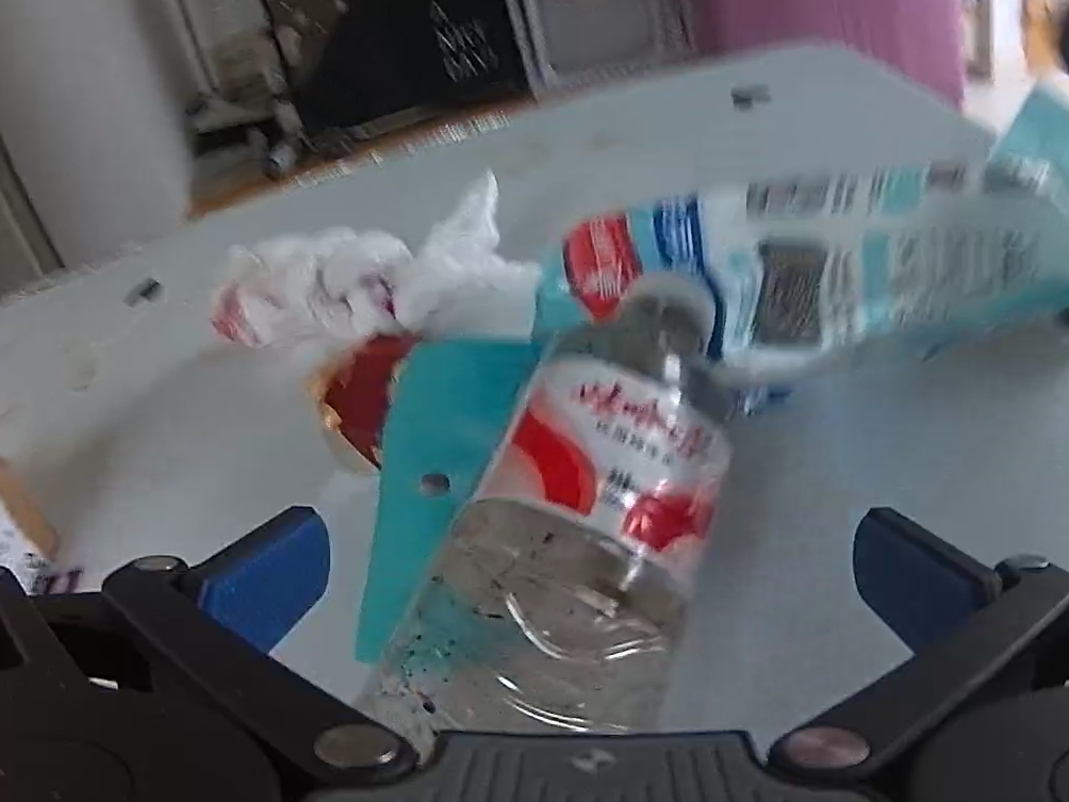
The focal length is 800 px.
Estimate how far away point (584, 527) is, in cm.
16.3
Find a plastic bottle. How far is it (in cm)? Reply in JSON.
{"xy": [548, 612], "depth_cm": 15.0}
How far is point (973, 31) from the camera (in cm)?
206.7
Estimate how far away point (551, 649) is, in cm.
14.6
